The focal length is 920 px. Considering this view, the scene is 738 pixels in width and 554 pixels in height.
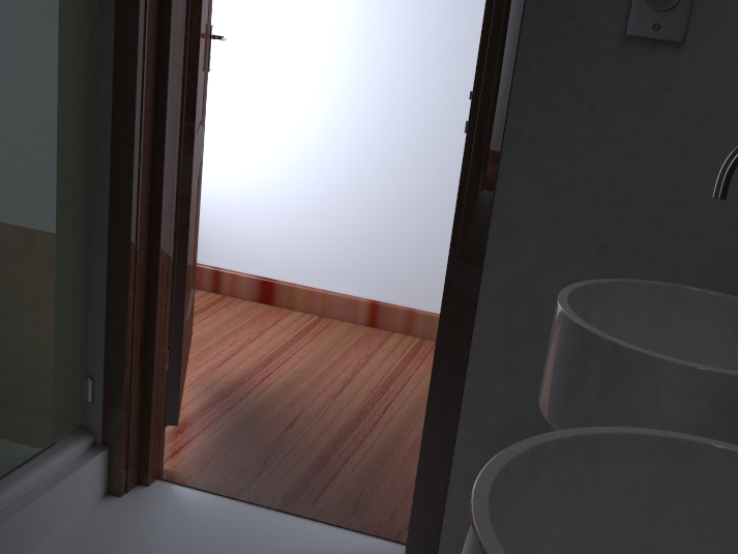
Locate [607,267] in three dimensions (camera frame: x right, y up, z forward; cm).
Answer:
(47, 2, 180)

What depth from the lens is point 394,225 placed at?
3.60 m

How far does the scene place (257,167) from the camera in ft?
12.2

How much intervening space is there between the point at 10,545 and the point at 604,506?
1.48m

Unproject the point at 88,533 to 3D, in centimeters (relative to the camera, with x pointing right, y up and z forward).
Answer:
(-65, -59, 215)

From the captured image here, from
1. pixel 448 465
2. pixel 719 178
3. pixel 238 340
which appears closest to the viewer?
pixel 719 178

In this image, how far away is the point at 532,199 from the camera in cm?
182

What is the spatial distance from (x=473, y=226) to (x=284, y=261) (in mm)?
1996

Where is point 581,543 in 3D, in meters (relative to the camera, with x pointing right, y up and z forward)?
(0.22, -0.28, 0.94)

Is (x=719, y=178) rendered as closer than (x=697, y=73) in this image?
Yes

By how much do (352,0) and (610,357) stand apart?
8.35ft

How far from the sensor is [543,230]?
1.82 metres

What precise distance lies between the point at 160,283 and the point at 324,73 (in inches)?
61.7

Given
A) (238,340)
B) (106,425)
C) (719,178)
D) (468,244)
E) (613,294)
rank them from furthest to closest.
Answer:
(238,340), (106,425), (468,244), (613,294), (719,178)

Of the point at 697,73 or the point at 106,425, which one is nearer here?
the point at 697,73

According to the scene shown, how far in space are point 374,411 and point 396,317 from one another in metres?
0.77

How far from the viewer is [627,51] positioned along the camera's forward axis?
1696 mm

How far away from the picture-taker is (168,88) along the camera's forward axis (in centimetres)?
209

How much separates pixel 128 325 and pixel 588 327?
50.7 inches

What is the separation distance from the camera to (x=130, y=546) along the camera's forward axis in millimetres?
2115

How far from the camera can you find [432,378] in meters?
2.06

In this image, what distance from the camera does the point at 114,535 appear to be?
2148 millimetres

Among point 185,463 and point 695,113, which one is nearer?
point 695,113
